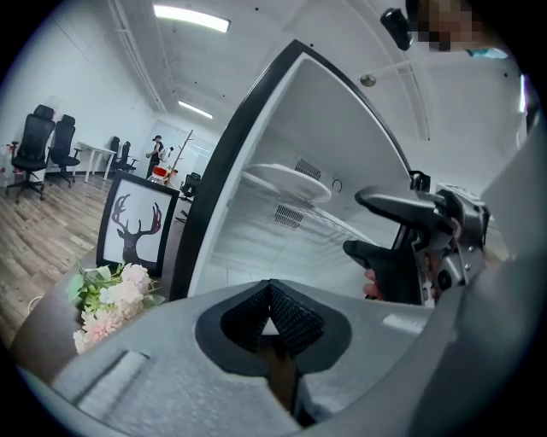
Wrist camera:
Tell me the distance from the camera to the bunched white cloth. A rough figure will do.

Not in this picture

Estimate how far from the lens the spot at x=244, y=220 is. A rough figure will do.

~33 cm

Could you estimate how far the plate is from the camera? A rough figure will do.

~15 cm

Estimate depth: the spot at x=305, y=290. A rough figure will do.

~9 cm

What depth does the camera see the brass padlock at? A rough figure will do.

Not found

